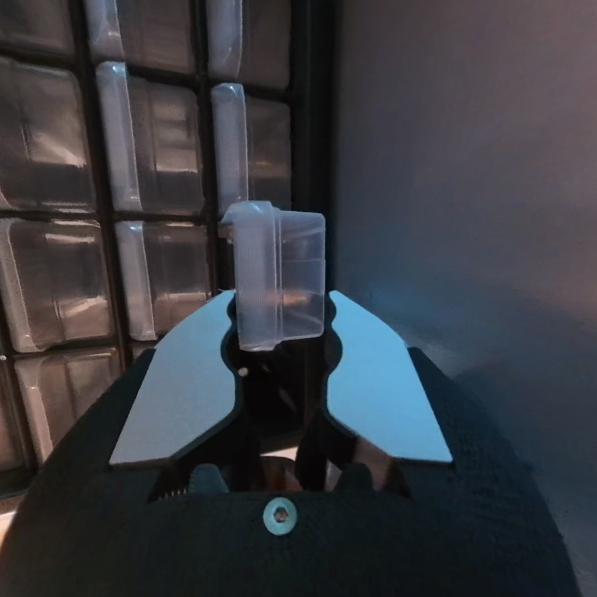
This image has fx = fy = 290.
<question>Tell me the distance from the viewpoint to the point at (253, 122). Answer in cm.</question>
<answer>14.5 centimetres</answer>
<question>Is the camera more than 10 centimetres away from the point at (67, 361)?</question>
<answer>yes</answer>
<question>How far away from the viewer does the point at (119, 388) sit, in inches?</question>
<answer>2.9 inches</answer>
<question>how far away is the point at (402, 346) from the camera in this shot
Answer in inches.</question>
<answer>3.7 inches</answer>
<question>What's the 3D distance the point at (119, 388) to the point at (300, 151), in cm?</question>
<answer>13.3 centimetres</answer>
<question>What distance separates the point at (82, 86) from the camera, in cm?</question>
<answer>12.0 centimetres</answer>
